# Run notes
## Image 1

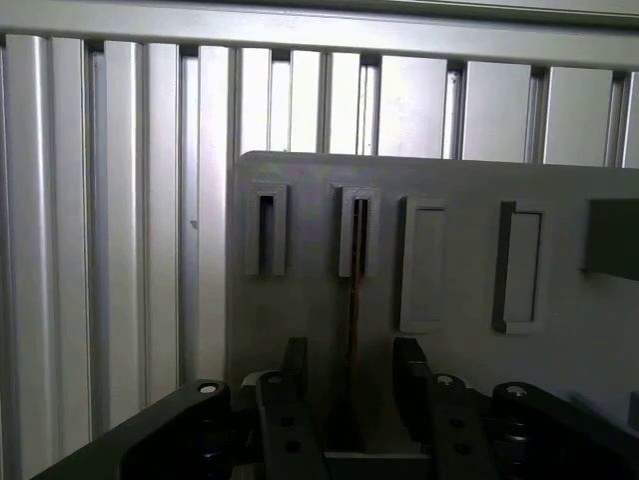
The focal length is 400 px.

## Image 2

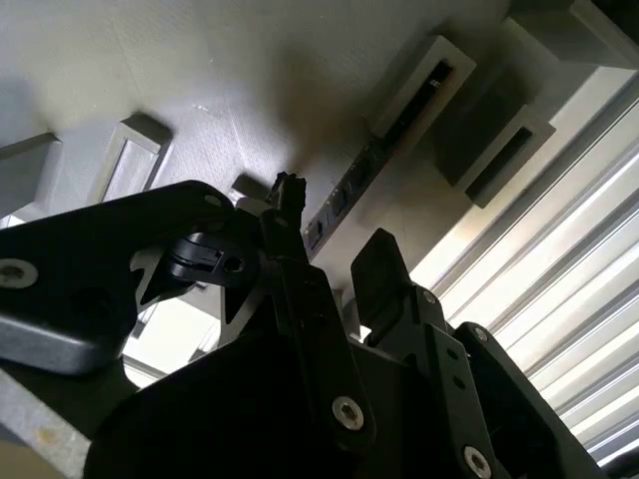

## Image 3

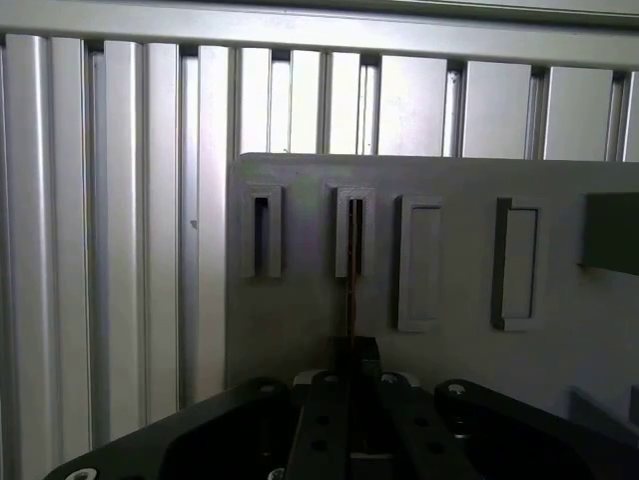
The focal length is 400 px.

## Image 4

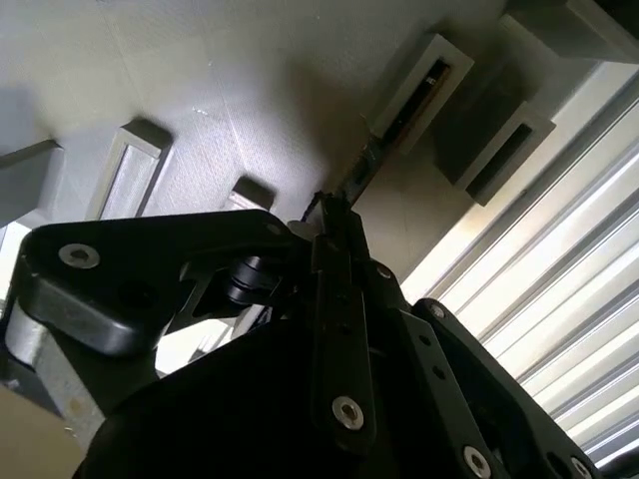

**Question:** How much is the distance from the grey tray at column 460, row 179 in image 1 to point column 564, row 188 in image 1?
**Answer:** ~49 mm

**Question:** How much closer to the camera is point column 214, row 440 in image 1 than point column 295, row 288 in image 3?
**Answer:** 74 mm

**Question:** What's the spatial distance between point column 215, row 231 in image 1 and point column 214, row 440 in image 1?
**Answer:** ~97 mm

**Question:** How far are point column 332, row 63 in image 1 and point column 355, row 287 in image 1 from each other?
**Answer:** ~98 mm

